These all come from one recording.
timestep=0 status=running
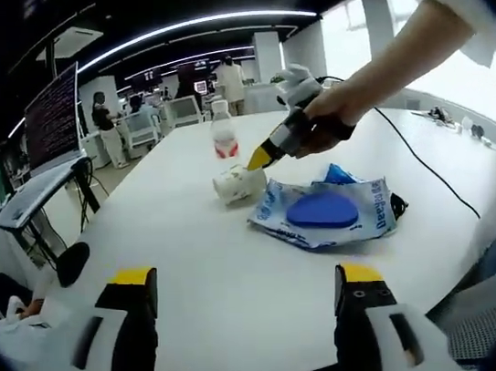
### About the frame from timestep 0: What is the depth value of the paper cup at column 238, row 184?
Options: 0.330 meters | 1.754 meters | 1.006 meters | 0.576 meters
0.330 meters

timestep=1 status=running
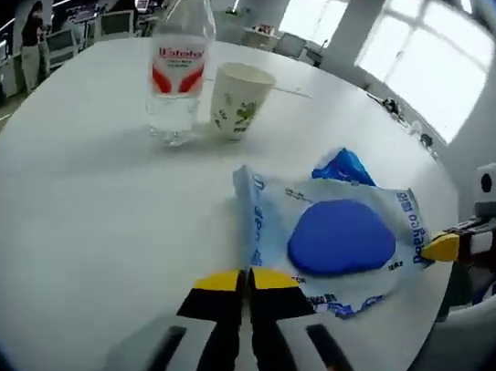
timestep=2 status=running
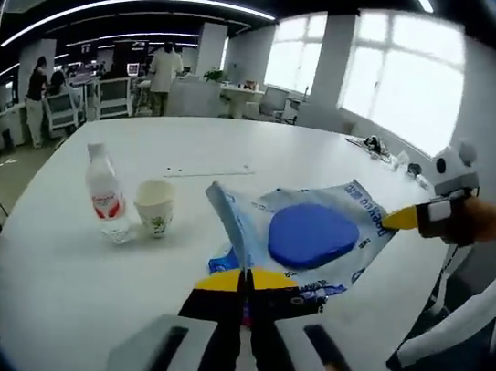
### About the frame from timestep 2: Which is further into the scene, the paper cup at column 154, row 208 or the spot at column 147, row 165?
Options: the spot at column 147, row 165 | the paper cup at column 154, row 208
the spot at column 147, row 165

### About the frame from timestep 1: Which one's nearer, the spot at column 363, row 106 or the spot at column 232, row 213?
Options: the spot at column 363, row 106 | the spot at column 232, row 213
the spot at column 232, row 213

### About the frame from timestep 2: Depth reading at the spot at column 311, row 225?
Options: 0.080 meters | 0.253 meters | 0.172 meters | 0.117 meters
0.172 meters

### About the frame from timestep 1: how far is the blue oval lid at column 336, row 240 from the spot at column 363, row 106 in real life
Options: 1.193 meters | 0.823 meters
0.823 meters

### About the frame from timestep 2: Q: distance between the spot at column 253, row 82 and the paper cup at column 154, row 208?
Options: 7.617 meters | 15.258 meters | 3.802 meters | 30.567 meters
3.802 meters

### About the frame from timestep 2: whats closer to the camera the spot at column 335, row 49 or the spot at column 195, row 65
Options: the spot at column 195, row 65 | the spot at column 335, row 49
the spot at column 335, row 49

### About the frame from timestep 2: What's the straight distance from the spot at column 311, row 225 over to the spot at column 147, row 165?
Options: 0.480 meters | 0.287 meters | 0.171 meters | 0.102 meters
0.480 meters

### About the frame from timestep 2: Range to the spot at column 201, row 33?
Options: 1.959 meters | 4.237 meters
4.237 meters

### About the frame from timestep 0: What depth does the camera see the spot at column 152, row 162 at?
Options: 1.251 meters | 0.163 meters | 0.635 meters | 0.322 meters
0.635 meters

